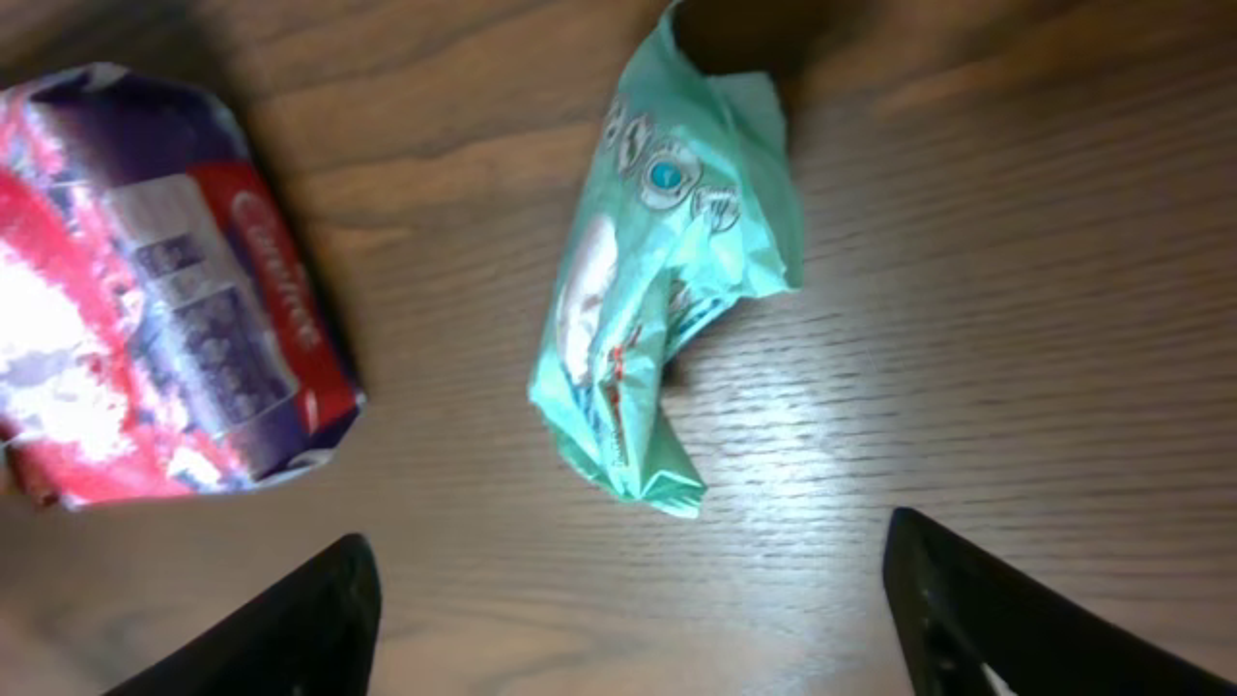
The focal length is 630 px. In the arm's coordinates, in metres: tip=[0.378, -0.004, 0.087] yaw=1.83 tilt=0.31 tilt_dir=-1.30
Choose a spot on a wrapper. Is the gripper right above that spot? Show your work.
Wrapper: pixel (182, 395)
Spot straight below the gripper: (719, 334)
Error right in the picture: about -0.143 m
Error up in the picture: about -0.016 m
Picture right, in the arm's axes = (cos(yaw), sin(yaw)) = (cos(1.83), sin(1.83)) = (-0.256, 0.967)
Picture up, in the arm's axes = (-sin(yaw), cos(yaw)) = (-0.967, -0.256)
Move = error right * picture right + error up * picture up = -0.143 * (-0.256, 0.967) + (-0.016) * (-0.967, -0.256) = (0.052, -0.134) m
Target = tip + move = (0.378, -0.004) + (0.052, -0.134) = (0.430, -0.138) m
Length of the move = sqrt(0.052^2 + (-0.134)^2) = 0.144 m
Lined up (within 0.02 m)? 0.144 >= 0.02, so no
